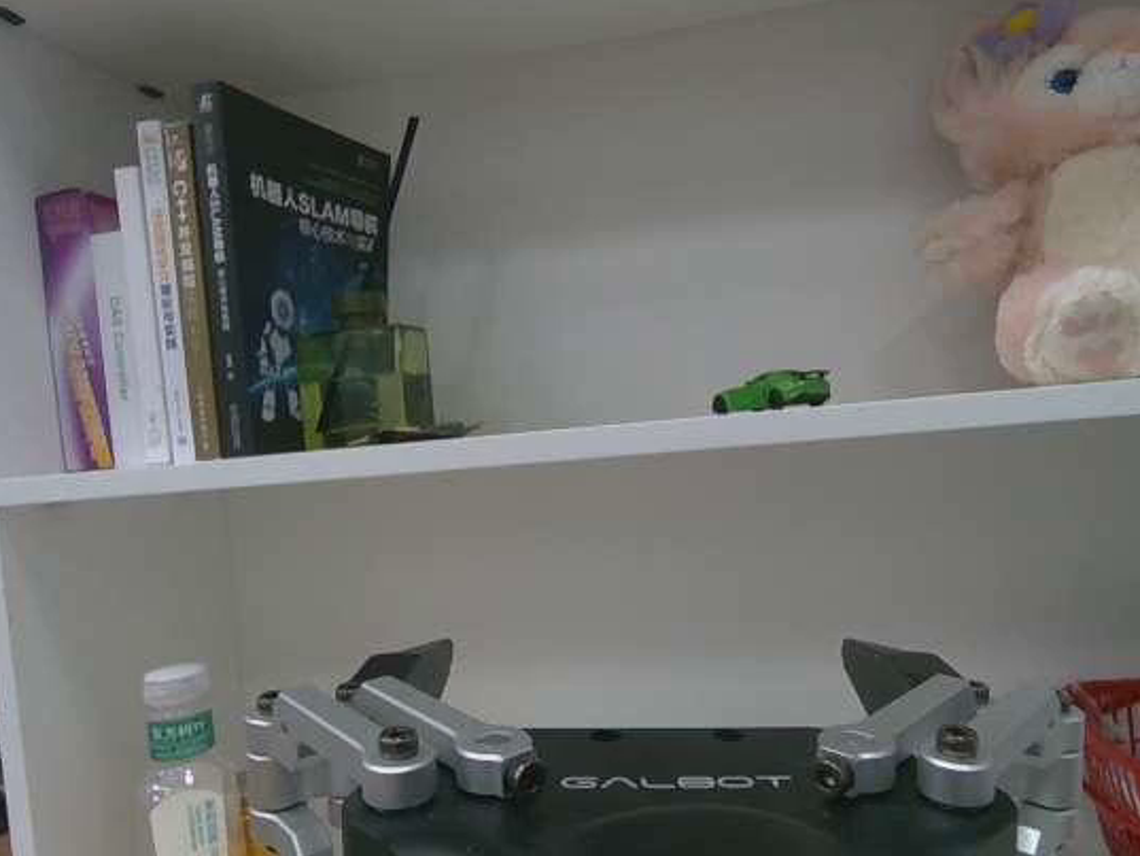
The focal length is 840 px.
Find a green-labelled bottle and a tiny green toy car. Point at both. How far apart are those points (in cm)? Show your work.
Green-labelled bottle: at (190, 814), depth ≈ 55.0 cm
Tiny green toy car: at (773, 394), depth ≈ 50.1 cm
Offset in the image plane ≈ 46.7 cm
Depth offset = 55.0 − 50.1 = 4.9 cm
Distance = √(offset in the image plane² + depth offset²) = √(46.7² + 4.9²) = 47.0 cm
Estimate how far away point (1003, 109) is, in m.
0.558
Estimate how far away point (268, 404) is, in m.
0.595
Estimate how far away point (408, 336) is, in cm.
62.0
